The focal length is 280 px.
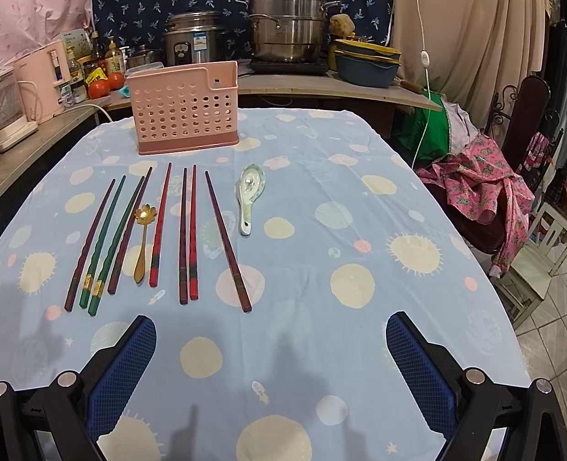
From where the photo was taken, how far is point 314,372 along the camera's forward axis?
0.20 meters

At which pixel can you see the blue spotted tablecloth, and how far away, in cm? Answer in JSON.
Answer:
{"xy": [362, 343], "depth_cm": 21.8}

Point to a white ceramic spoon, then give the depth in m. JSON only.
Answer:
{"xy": [249, 196], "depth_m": 0.357}

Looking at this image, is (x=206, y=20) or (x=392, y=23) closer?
(x=206, y=20)

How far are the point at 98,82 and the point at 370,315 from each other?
110.0 centimetres

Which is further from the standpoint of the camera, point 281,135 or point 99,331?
point 281,135

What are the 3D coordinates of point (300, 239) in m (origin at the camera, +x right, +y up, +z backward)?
(0.018, -0.009, -0.307)

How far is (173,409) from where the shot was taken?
6.55 inches

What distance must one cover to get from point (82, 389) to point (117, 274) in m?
0.23

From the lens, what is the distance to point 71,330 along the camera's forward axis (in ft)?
0.66

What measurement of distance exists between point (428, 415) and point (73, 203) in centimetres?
46.4

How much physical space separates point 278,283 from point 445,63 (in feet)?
4.52

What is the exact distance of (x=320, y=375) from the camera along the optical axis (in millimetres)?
196

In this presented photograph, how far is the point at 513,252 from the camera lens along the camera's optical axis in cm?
78.7

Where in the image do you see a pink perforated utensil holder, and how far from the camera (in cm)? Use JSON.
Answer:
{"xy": [185, 113], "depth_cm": 42.6}

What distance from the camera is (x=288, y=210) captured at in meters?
0.34

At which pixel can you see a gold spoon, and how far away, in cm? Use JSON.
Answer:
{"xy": [141, 242], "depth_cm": 29.3}

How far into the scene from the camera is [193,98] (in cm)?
41.3

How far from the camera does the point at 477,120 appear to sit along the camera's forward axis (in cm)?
106.5

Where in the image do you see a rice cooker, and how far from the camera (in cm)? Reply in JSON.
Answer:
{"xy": [192, 40], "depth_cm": 84.3}

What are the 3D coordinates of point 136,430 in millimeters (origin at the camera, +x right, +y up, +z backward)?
(-106, -145, -148)

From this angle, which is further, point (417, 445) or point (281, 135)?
point (281, 135)
